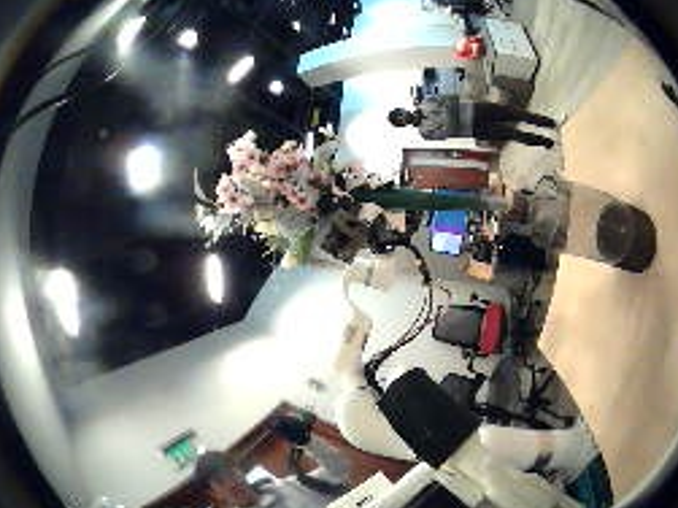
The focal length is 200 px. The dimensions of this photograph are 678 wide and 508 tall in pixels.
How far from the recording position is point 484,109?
1.200 meters

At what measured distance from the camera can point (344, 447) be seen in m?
1.148

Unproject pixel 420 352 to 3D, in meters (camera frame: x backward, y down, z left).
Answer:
(-1.931, 1.060, -0.867)

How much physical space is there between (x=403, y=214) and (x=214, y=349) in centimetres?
279.4

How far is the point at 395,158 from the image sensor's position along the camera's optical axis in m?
3.889

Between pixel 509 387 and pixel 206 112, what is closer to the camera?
pixel 509 387

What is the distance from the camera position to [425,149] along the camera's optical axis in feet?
12.877

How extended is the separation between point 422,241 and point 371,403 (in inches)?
101.20

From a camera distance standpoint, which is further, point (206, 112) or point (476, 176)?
point (476, 176)

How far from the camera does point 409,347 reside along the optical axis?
79.25 inches

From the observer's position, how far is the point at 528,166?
175.6cm

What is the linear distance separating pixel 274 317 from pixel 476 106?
3.351m

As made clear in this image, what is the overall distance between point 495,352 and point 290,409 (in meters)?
1.899

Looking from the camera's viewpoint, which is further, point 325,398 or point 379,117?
point 379,117

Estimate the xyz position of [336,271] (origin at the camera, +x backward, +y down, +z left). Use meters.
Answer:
(-3.263, 0.280, 0.046)

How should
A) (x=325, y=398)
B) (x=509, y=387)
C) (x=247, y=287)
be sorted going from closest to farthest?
(x=509, y=387)
(x=325, y=398)
(x=247, y=287)

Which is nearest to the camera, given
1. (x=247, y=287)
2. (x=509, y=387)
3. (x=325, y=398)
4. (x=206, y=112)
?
(x=509, y=387)

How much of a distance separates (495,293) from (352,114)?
14.564 feet

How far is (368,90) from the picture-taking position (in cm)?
376.9

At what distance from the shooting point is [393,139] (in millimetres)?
3832

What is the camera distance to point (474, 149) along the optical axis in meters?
3.425

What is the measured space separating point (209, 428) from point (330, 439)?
1.017 m

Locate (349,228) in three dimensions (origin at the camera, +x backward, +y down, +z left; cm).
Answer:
(-31.2, -4.0, -1.6)
